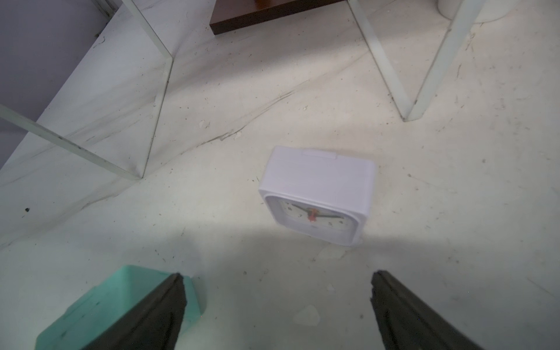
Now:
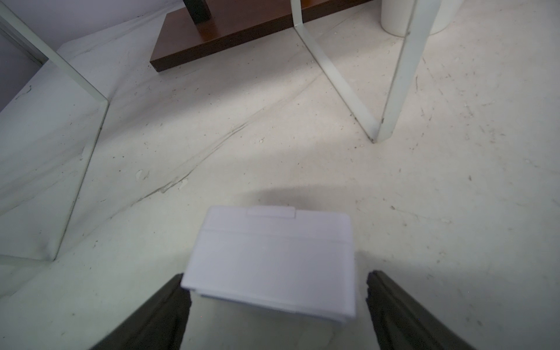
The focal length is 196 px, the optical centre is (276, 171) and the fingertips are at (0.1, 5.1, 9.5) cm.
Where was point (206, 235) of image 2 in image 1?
[273, 163]
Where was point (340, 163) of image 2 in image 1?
[371, 135]
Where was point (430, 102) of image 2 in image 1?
[467, 91]
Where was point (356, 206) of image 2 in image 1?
[379, 170]
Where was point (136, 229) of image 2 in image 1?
[201, 164]
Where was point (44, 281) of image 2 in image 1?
[137, 190]
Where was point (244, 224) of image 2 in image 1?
[300, 159]
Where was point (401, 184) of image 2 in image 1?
[421, 158]
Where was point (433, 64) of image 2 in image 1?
[480, 53]
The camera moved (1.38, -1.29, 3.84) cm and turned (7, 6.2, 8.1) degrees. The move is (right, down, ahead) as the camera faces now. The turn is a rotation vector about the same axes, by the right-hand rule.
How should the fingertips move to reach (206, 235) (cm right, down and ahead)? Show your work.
Match in image 1: (273, 163)
Lens distortion: small
Corrected for the turn = (273, 163) rotated by (-7, -6.2, -8.1) degrees = (252, 189)
Parallax in x = 252 - 206 = 46 px
Pixels from centre = 252 - 276 = -24 px
Depth = (focal length * move right - pixels from centre * move ahead) / parallax = (196 * 1.38 - (-24) * 3.84) / 46 = (270.48 - (-92.16)) / 46 = 362.64 / 46 = 7.9 cm
Right of the camera ≈ -2.8 cm
Down from the camera ≈ 2.4 cm
Offset = (right, down, depth) - fingertips = (-2.8, 2.4, 7.9) - (0.1, 5.1, 9.5) = (-2.9, -2.7, -1.6) cm
Between the fingers? no
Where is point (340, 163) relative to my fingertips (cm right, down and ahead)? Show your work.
Match in image 1: (371, 135)
Lens distortion: small, but non-square pixels can throw off triangulation
Depth by eye ≈ 14.9 cm
Right of the camera = (x - centre x) * depth / focal length = (340 - 276) * 14.9 / 196 = 4.9 cm
Down from the camera = (y - centre y) * depth / focal length = (163 - 171) * 14.9 / 196 = -0.6 cm
Offset = (right, down, depth) - fingertips = (4.9, -0.6, 14.9) - (0.1, 5.1, 9.5) = (4.8, -5.7, 5.4) cm
Between the fingers? no
